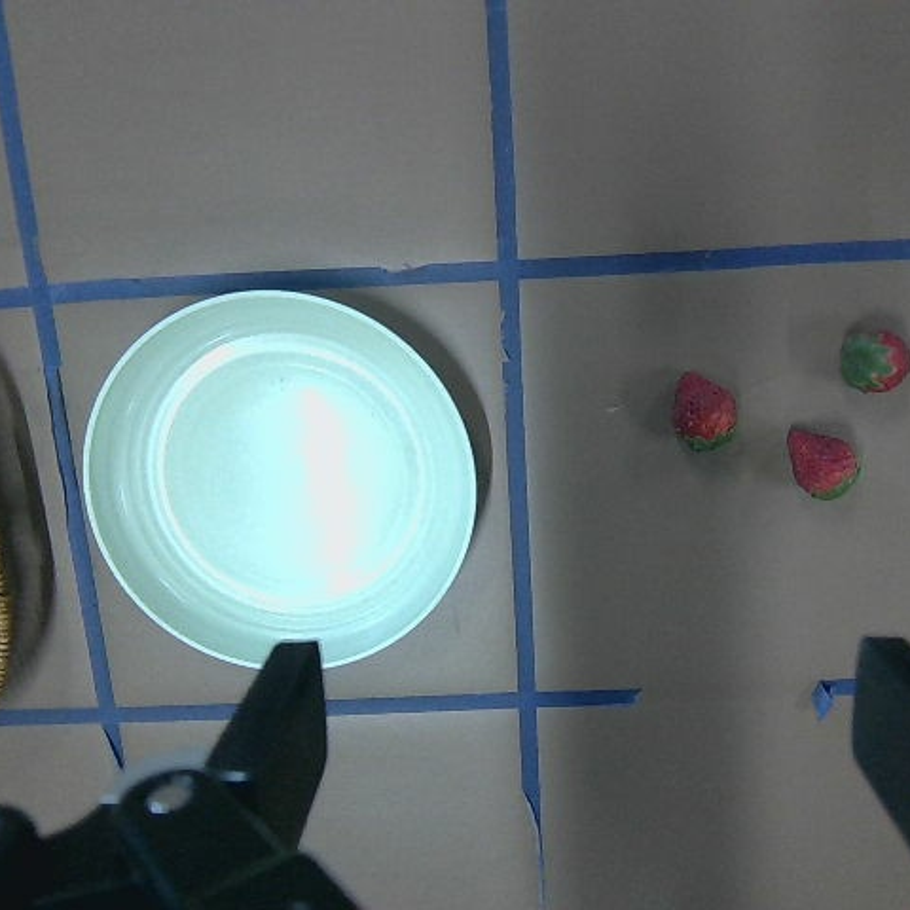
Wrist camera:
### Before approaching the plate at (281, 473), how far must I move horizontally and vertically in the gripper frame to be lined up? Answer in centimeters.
left by 14.4; down by 3.5

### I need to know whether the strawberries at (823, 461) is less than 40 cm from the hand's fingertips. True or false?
true

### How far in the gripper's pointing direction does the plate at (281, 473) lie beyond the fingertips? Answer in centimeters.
29.7

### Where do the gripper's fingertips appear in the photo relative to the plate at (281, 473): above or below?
below

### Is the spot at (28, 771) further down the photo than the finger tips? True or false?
true

